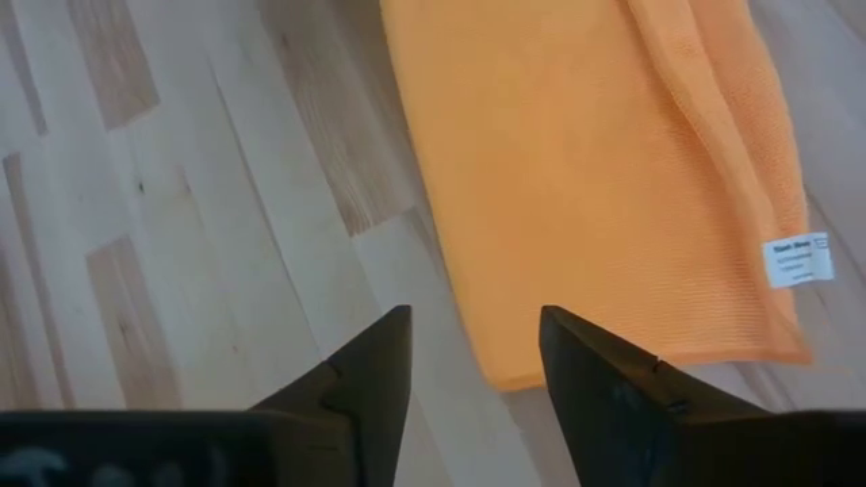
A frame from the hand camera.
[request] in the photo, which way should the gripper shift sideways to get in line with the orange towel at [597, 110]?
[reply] right
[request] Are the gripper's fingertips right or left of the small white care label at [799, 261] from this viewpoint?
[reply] left
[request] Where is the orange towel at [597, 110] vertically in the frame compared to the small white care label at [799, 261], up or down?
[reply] up
